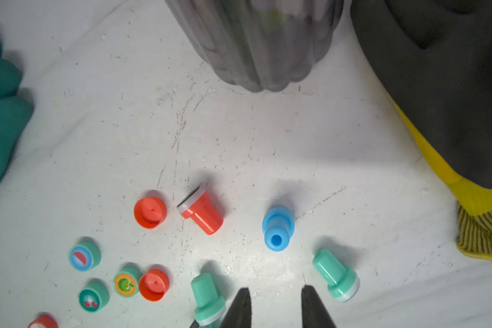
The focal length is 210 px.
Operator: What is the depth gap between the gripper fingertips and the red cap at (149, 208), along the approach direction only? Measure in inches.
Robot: Close to 3.7 inches.
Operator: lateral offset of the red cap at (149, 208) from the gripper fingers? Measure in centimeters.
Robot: Maybe 11.5 centimeters to the left.
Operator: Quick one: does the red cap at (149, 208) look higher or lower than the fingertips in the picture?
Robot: The red cap at (149, 208) is higher in the picture.
